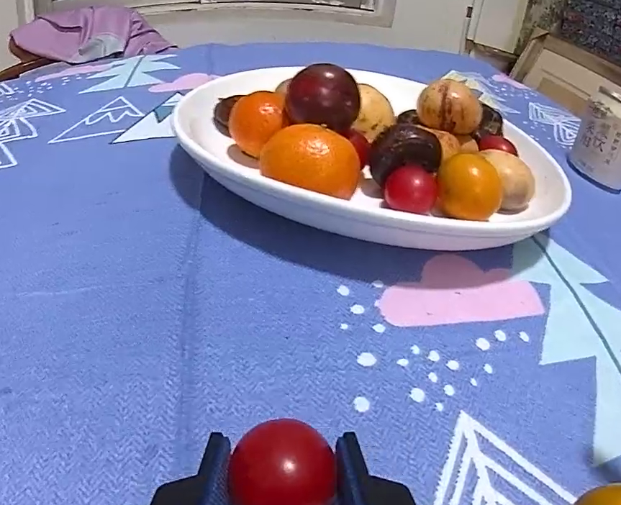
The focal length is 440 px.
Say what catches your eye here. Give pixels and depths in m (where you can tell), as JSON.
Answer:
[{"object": "red round fruit", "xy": [281, 473], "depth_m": 0.098}, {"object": "white oval plate", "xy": [540, 216]}, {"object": "drink can", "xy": [609, 137], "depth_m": 0.334}, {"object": "purple cloth", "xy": [93, 32], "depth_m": 0.881}]

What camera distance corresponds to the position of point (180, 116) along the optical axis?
0.250 m

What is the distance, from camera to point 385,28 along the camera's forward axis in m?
1.354

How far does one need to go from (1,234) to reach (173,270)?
115 millimetres

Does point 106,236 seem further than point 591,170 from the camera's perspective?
No

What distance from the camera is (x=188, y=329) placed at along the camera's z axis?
0.165m

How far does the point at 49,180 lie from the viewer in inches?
9.99

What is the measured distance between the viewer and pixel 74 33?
877 millimetres

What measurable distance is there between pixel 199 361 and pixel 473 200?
155mm

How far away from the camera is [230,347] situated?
16.0 cm

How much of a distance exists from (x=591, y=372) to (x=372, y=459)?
0.120 metres

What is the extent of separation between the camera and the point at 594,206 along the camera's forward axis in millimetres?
322

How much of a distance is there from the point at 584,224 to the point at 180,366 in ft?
0.971

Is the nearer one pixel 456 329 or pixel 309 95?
pixel 456 329

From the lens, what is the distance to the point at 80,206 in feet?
0.752

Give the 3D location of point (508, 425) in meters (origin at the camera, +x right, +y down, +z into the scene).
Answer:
(0.076, 0.062, 0.146)

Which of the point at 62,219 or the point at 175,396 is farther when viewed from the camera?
the point at 62,219

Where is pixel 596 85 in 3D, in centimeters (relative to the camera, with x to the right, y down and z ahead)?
(88.4, -56.8, 110.7)
